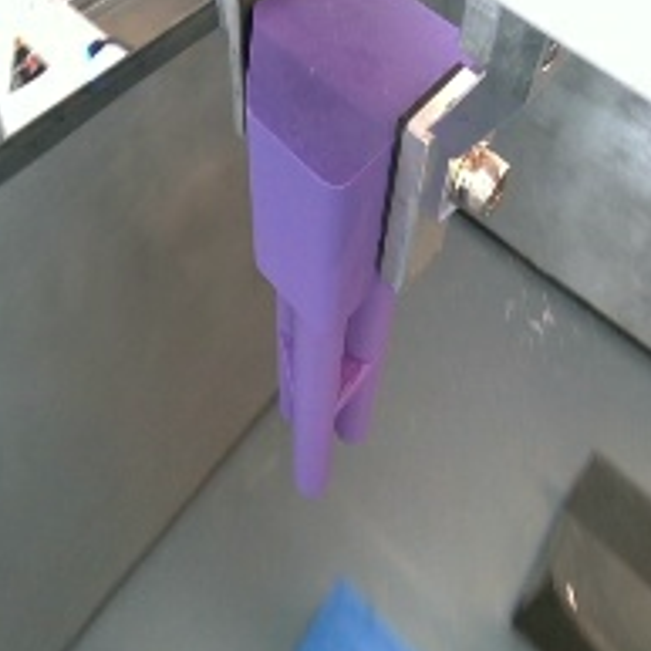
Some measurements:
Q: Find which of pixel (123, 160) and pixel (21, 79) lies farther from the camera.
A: pixel (21, 79)
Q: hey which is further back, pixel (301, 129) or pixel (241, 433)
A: pixel (241, 433)
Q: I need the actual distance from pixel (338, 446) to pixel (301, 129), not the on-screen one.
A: ~12 in
